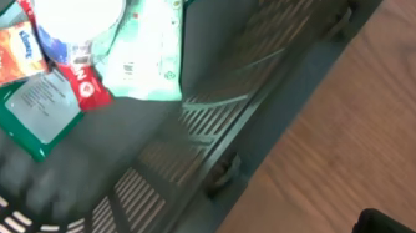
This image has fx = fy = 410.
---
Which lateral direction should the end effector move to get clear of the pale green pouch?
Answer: Right.
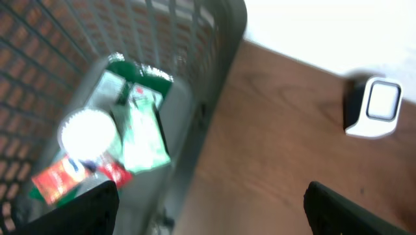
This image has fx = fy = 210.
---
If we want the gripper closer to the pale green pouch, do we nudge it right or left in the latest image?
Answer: Left.
